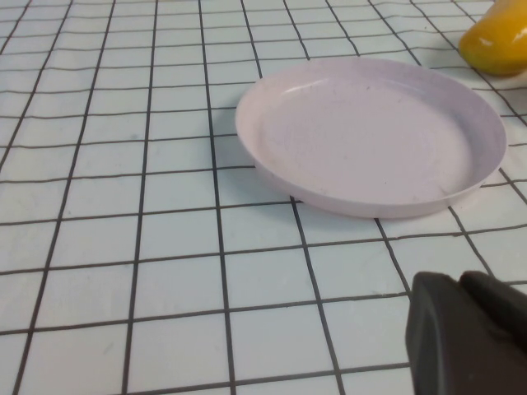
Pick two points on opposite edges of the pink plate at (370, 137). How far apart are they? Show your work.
True size ≈ 17.5 cm
Edges: (236, 124), (505, 152)
Size in pixels = √((505 - 236)² + (152 - 124)²) = 270 px
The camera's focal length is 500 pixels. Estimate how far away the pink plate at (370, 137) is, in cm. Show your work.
Depth = focal length × true size / size in pixels = 500 × 17.5 / 270 = 32.4 cm
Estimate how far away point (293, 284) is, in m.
0.264
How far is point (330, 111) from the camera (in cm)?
38.1
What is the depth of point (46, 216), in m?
0.306
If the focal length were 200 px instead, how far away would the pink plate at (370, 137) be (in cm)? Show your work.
Depth = focal length × true size / size in pixels = 200 × 17.5 / 270 = 13.0 cm
